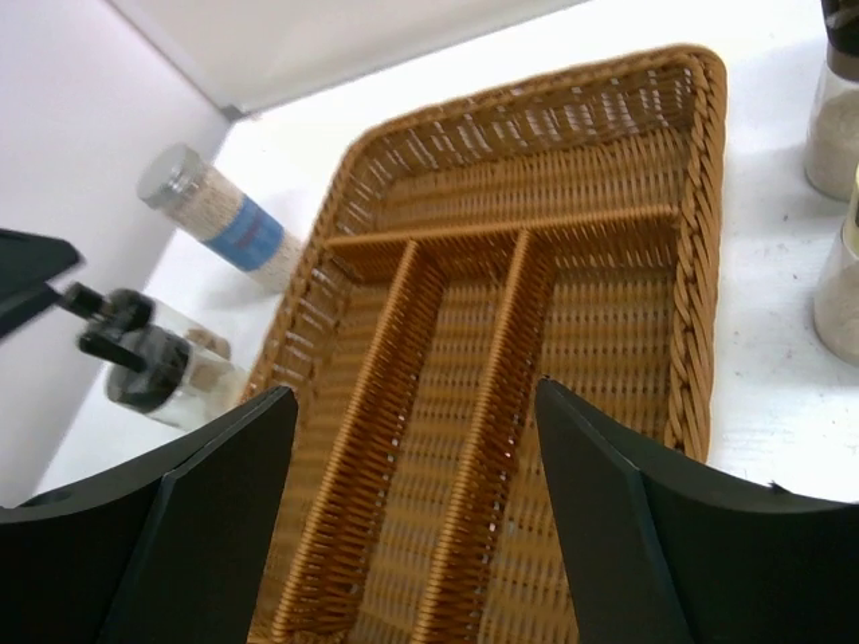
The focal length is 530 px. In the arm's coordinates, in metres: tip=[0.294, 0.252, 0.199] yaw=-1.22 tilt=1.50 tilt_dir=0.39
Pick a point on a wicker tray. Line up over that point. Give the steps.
Wicker tray: pixel (514, 234)
Spot straight below the gripper: (591, 526)
Error right in the picture ≈ -0.002 m
Error up in the picture ≈ 0.161 m
Picture right, in the arm's axes = (cos(yaw), sin(yaw)) = (cos(-1.22), sin(-1.22)) = (0.344, -0.939)
Picture up, in the arm's axes = (-sin(yaw), cos(yaw)) = (0.939, 0.344)
Move = error right × picture right + error up × picture up = -0.002 × (0.344, -0.939) + 0.161 × (0.939, 0.344) = (0.150, 0.057) m
New position = tip + move = (0.294, 0.252) + (0.150, 0.057) = (0.444, 0.309) m
Distance to move = √(0.150² + 0.057²) = 0.160 m
Lined up already (within 0.02 m)? 0.160 ≥ 0.02, so no
